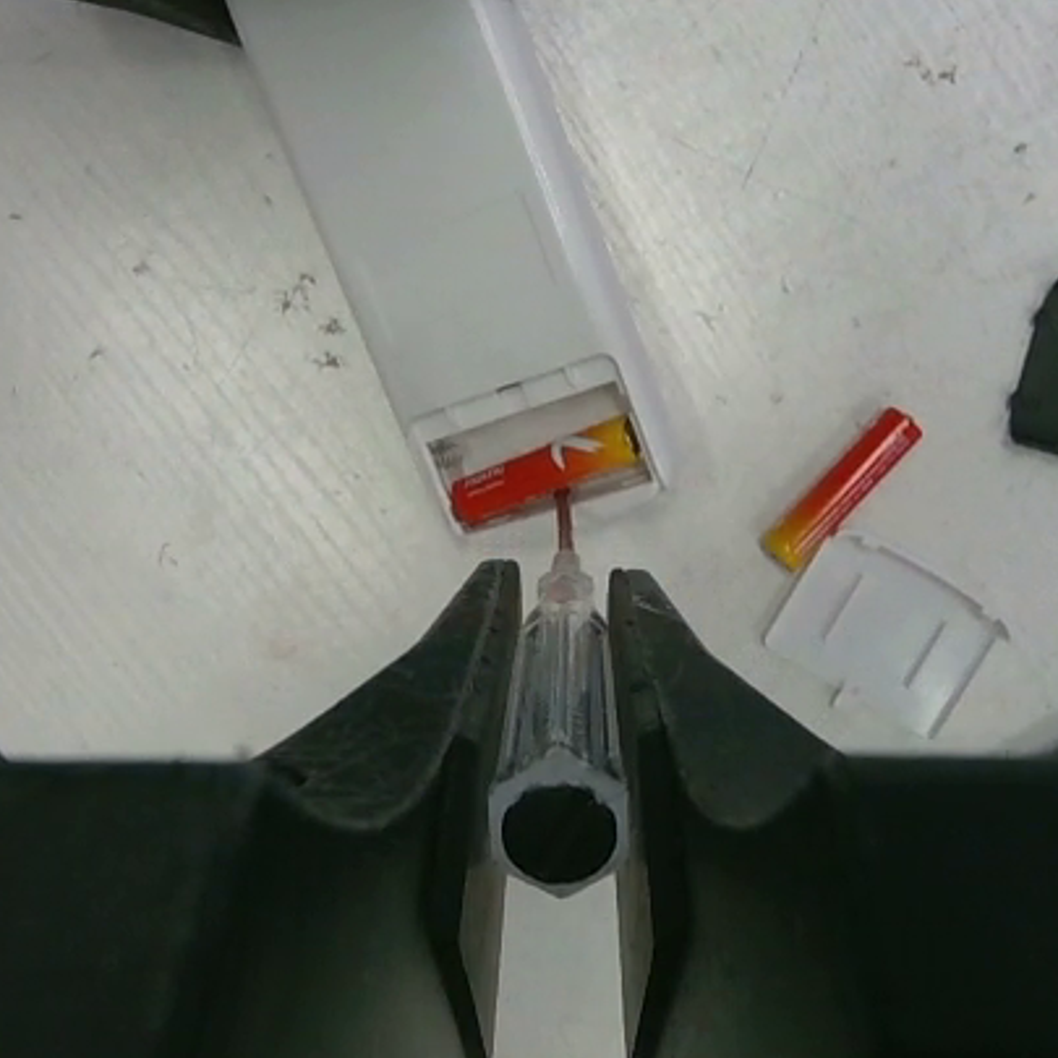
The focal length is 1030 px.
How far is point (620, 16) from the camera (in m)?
0.23
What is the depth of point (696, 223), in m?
0.23
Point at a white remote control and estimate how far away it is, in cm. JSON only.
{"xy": [421, 181], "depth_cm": 19.8}
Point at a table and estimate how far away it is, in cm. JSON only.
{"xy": [64, 364], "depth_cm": 22.9}
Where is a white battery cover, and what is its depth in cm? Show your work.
Location: (886, 628)
Opposite edges: (802, 578), (962, 691)
Span in pixels = sqrt((962 - 802)^2 + (691 - 578)^2) = 196 px
Physical span: about 4.7 cm
Depth = focal length * physical span / span in pixels = 1030 * 4.7 / 196 = 24.7 cm
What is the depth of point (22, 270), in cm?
22.7
